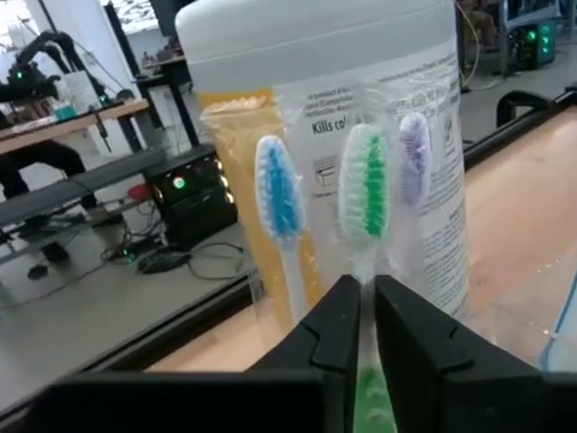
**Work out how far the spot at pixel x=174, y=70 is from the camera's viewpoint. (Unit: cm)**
276.0 cm

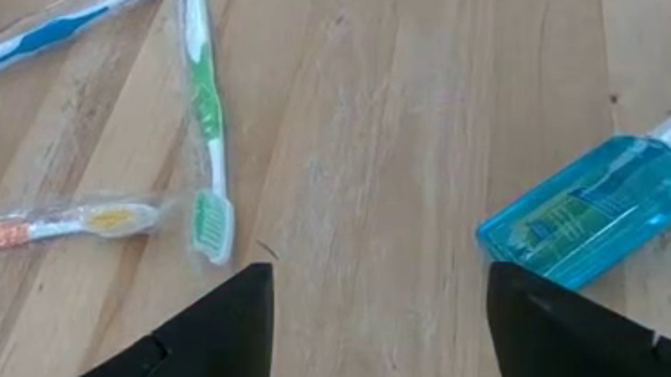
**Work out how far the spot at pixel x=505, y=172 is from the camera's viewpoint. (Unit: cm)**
23.0 cm

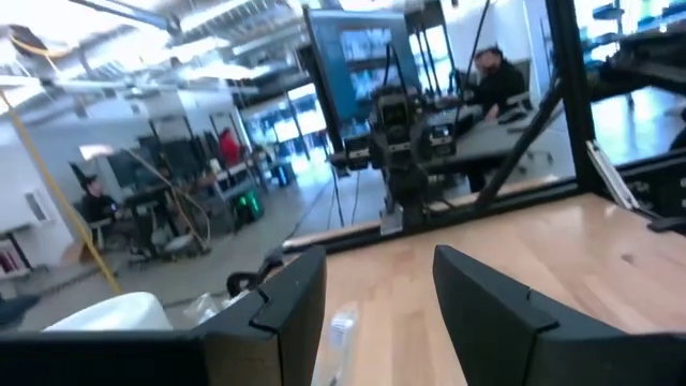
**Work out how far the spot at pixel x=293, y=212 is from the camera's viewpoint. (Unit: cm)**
483.0 cm

